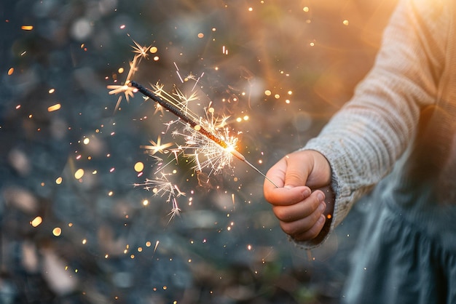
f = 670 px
**Question:** Distance of the sparkler wire stick from the lens?
**Answer:** Approx. 21.2 inches.

